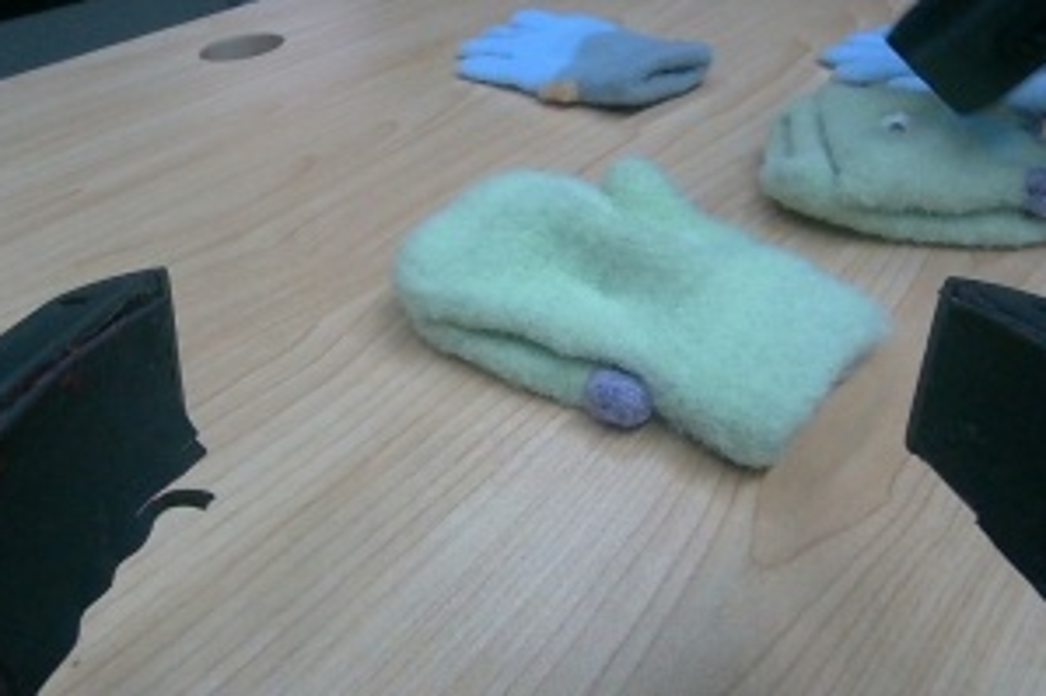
Question: How big is the plain mitten along its longest side? I need it in cm.
Answer: 10.6 centimetres or so.

Question: What depth would a depth sensor at the camera report for the plain mitten? I need it in cm.
Answer: The plain mitten sits about 18.1 centimetres away.

